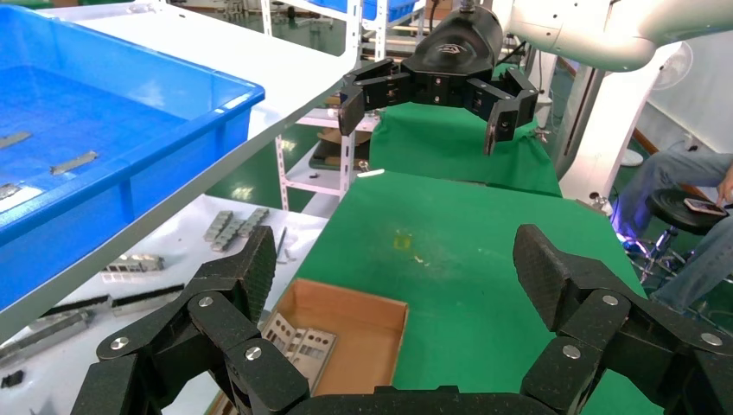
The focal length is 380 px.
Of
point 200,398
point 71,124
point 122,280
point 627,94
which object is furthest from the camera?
point 627,94

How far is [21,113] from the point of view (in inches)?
15.54

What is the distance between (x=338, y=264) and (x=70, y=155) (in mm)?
422

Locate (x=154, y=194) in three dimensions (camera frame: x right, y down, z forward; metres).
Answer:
(-0.182, -0.015, 0.320)

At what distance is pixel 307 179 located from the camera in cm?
181.5

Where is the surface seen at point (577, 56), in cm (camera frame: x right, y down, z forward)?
(29.7, -22.0, 52.7)

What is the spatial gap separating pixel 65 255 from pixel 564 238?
32.07 inches

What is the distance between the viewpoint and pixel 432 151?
146.3cm

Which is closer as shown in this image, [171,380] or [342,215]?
[171,380]

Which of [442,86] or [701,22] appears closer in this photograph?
[442,86]

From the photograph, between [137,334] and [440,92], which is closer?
[137,334]

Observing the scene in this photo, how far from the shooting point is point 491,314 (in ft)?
1.973

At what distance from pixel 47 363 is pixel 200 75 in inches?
22.21

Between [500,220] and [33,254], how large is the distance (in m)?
0.776

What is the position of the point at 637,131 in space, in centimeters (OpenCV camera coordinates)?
(246.7, -73.5, 340.6)

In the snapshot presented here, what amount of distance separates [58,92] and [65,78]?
44 millimetres

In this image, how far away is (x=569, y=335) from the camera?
0.293 feet

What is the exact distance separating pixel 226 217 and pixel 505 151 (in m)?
1.007

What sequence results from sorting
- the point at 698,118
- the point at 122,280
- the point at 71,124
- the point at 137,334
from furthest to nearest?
1. the point at 698,118
2. the point at 122,280
3. the point at 71,124
4. the point at 137,334

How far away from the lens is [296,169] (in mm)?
1895

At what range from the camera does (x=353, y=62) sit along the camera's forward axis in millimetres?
731

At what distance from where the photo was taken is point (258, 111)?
1.726 feet

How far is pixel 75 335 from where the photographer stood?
66.7 cm
